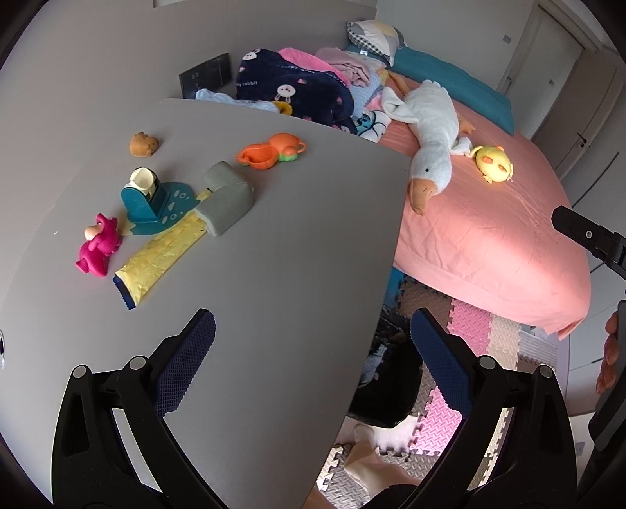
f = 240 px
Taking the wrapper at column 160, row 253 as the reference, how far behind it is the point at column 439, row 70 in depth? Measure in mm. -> My estimate is 1006 millimeters.
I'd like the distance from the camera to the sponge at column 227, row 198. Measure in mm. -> That's 209 millimeters.
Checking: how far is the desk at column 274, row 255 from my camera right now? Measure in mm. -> Depth: 220 millimeters.
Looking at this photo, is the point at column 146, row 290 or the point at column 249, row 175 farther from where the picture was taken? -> The point at column 249, row 175 is the farther one.
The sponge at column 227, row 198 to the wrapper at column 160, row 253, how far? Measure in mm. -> Estimated: 81 millimeters.
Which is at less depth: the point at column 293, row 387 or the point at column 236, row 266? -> Closer: the point at column 293, row 387
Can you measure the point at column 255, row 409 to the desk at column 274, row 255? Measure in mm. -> roughly 136 millimeters
